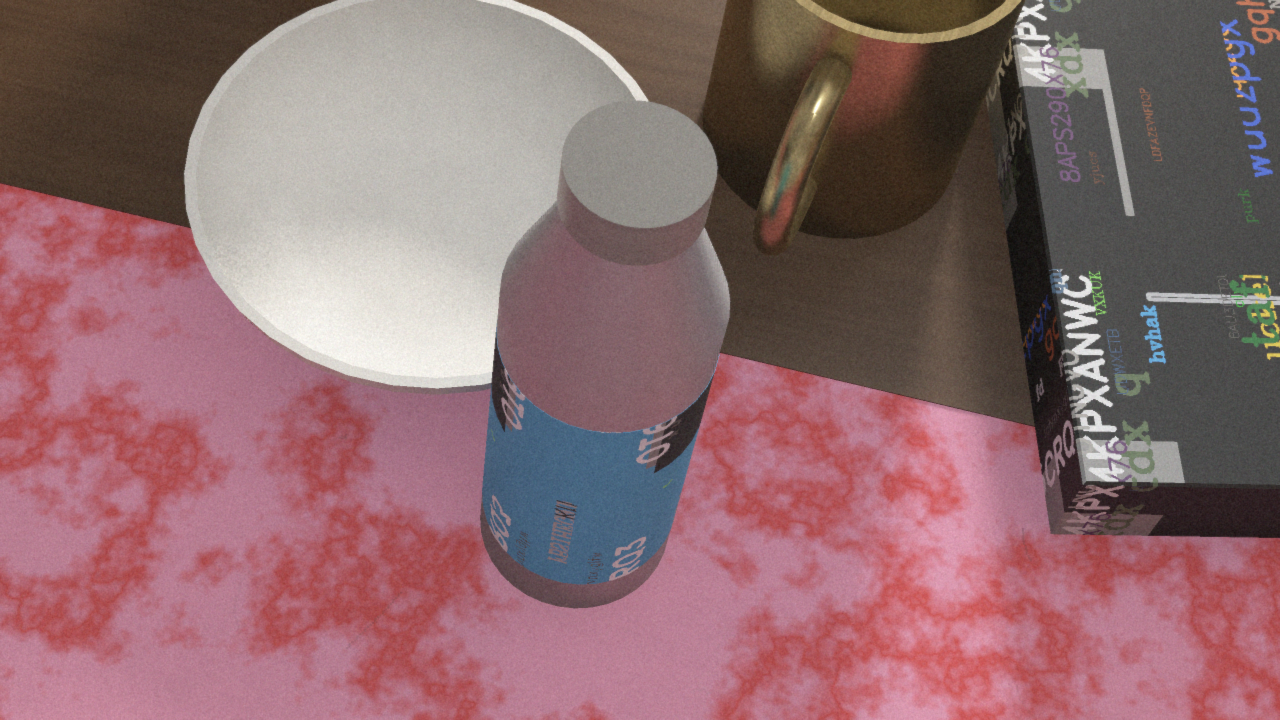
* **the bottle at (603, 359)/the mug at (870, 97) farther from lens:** the mug
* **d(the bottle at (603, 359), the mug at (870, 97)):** 14.5 cm
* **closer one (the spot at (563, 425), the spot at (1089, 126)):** the spot at (563, 425)
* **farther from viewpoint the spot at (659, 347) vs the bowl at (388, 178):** the bowl at (388, 178)
